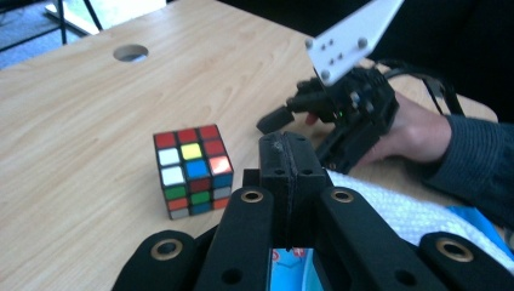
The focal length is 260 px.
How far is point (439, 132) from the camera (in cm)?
23.9
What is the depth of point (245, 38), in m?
0.461
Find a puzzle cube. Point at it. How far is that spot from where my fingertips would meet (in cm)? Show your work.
Where the fingertips would meet: pixel (279, 163), depth: about 11.4 cm
Puzzle cube: pixel (193, 160), depth: about 21.1 cm
Forward = object depth - fingertip depth = 21.1 - 11.4 = 9.7 cm
Right of the fingertips: about -6.1 cm
Down from the fingertips: about 0.4 cm
Distance = sqrt(forward^2 + right^2 + down^2) = sqrt(9.7^2 + (-6.1)^2 + 0.4^2) = 11.5 cm
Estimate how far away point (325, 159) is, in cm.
23.2
